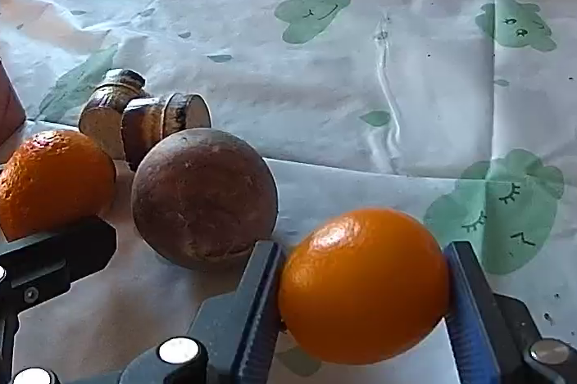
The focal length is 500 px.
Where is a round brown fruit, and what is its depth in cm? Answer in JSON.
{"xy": [205, 191], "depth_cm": 14.5}
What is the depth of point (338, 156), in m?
0.21
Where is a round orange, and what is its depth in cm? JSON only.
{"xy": [364, 286], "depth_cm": 9.7}
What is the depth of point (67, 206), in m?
0.13
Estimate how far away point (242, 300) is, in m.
0.09
